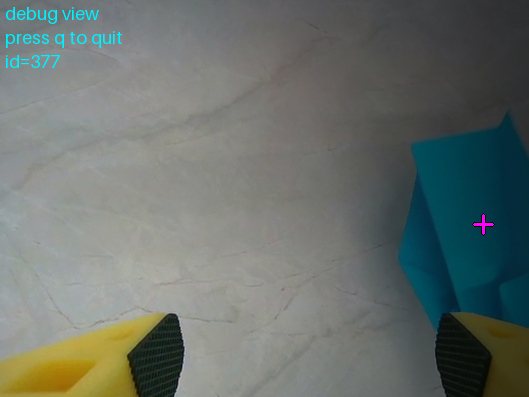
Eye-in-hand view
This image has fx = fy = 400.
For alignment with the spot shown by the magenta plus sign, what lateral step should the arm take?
4.1 inches to the right
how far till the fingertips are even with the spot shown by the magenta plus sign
5.2 inches
